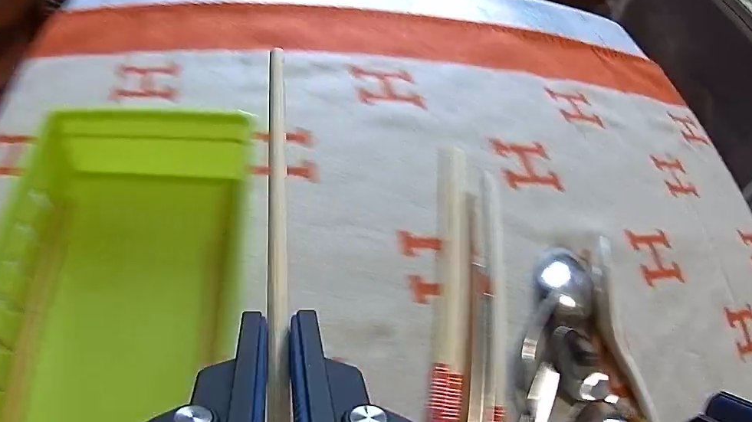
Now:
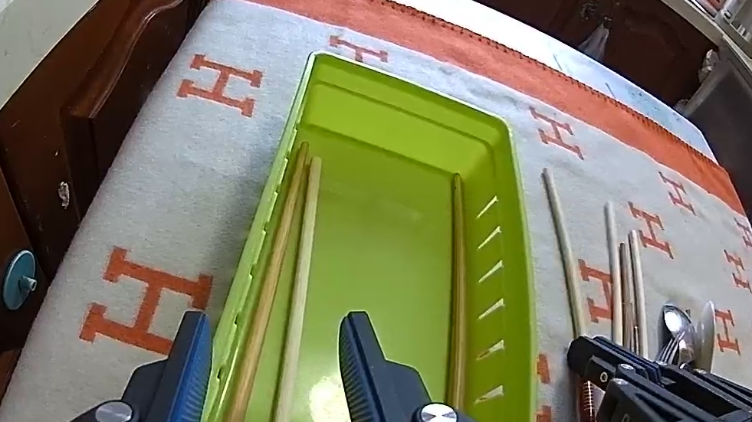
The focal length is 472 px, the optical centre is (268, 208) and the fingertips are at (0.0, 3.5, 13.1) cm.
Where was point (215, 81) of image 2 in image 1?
[7, 155]
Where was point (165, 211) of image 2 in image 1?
out of view
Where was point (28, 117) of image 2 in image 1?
out of view
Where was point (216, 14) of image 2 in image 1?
[17, 81]
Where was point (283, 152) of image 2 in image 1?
[10, 221]
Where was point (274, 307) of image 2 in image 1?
[37, 360]
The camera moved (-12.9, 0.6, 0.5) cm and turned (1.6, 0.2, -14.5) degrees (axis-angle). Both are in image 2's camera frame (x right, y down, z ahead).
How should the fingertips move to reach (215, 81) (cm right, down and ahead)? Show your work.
Match in image 1: (7, 155)
Lens distortion: too large to triangulate
Depth ≈ 27.5 cm
Right of the camera ≈ -3.2 cm
Down from the camera ≈ -7.6 cm
From the fingertips = (right, down, depth) - fingertips = (-3.2, -7.6, 27.5) - (0.0, 3.5, 13.1) = (-3.2, -11.1, 14.4) cm
Is that point where the fingertips would close? no
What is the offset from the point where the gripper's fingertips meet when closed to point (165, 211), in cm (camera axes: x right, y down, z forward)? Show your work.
Match in image 1: out of view, so can't triangulate
Depth ≈ 21.3 cm
Right of the camera ≈ -4.8 cm
Down from the camera ≈ 0.1 cm
From the fingertips = (right, down, depth) - fingertips = (-4.8, 0.1, 21.3) - (0.0, 3.5, 13.1) = (-4.8, -3.4, 8.2) cm
Is that point where the fingertips would close? no
